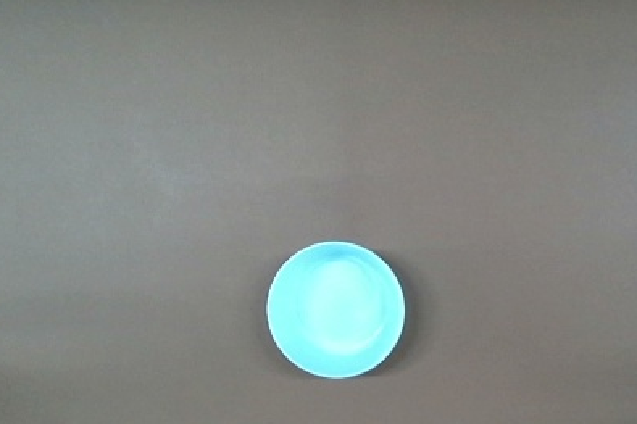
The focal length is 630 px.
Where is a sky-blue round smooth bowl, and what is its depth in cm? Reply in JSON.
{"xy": [336, 305], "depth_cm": 58.0}
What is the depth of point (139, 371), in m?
0.60
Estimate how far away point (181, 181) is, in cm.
58.3
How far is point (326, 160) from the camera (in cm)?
57.5
